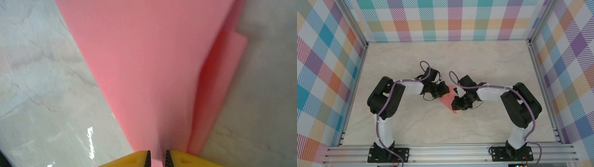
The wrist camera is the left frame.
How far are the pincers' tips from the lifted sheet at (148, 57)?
4.9 cm

